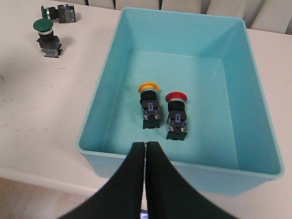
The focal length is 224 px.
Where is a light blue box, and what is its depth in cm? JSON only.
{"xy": [114, 68], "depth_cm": 40.3}
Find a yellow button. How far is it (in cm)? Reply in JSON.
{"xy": [148, 97], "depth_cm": 38.4}
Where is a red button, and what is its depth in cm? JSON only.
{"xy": [175, 110], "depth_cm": 37.0}
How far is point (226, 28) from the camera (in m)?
0.449
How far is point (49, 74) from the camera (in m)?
0.470
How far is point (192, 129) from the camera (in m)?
0.390
